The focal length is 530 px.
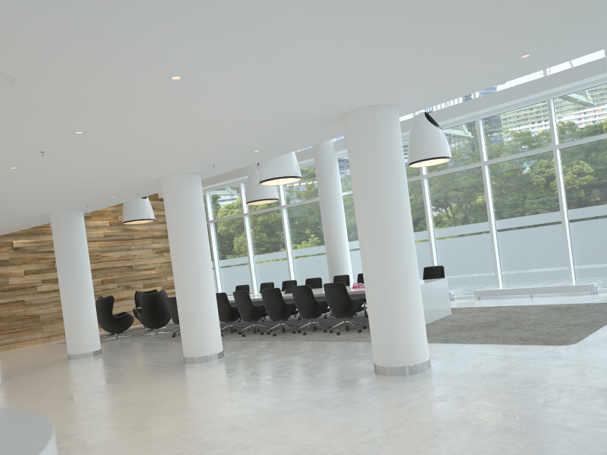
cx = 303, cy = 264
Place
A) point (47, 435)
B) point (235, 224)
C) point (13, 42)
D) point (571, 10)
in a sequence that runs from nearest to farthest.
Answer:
point (47, 435), point (13, 42), point (571, 10), point (235, 224)

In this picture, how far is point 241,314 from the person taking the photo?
11.1m

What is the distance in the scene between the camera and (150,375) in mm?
8020

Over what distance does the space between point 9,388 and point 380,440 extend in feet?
22.8

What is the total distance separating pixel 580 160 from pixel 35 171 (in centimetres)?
1027

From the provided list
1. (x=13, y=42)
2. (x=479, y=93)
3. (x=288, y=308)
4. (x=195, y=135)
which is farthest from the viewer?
(x=479, y=93)

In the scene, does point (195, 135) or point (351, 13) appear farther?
point (195, 135)

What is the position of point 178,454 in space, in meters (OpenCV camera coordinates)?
(-1.03, 1.57, 4.33)

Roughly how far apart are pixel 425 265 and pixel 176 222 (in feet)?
24.1

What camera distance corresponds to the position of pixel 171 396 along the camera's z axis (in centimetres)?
642

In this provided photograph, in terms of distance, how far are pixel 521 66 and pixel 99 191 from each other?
706 centimetres

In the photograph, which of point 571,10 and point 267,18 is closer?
point 267,18

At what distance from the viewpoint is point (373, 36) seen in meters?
4.06

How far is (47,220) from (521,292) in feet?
35.7

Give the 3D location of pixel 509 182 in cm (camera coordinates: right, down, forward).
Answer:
(473, -188, 1207)

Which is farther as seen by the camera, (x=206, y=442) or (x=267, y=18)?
(x=206, y=442)

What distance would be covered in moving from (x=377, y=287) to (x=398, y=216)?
33.2 inches

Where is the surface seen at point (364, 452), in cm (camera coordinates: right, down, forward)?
(45, 138, 384)

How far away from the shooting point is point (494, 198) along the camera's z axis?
40.5ft

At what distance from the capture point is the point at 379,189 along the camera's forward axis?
5992 mm

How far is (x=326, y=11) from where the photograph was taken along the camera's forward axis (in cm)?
355

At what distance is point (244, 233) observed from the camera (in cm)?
1747

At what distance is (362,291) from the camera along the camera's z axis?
32.4 ft
